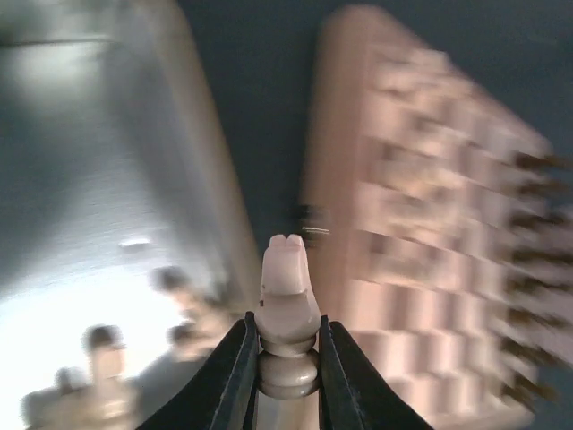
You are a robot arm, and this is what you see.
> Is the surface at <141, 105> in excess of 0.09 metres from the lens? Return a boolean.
true
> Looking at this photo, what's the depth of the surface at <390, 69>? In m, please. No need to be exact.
0.23 metres
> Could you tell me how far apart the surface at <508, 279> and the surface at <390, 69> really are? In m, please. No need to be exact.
0.22 metres
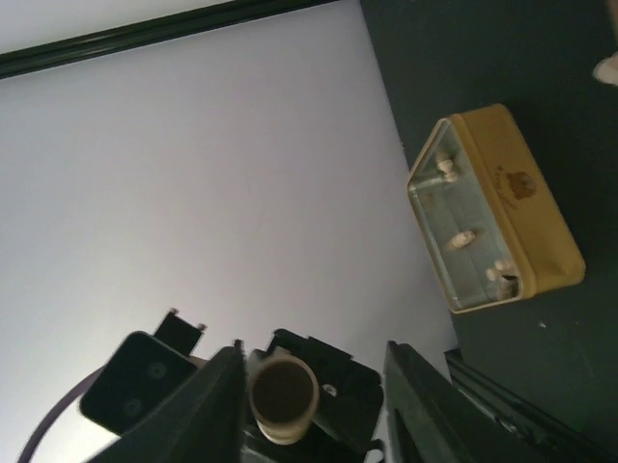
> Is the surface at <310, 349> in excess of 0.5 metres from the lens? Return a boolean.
false
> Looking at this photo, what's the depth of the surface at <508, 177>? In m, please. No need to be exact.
0.32 metres
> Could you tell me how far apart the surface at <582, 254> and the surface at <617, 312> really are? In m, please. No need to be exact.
0.05 metres
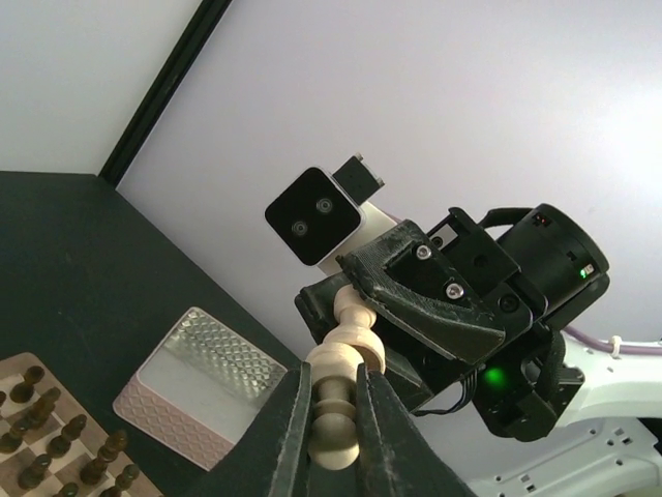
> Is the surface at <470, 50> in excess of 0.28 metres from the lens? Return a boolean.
true
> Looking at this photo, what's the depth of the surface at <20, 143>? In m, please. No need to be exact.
0.62 metres
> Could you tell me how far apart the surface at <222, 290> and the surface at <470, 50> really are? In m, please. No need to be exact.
0.58 metres
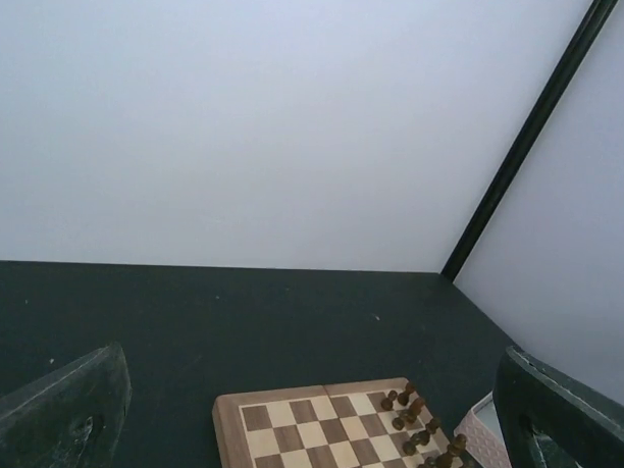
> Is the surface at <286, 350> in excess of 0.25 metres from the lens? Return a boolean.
true
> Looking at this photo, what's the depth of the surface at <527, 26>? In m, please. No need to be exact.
0.76 metres
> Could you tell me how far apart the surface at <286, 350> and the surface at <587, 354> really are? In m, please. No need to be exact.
0.60 metres
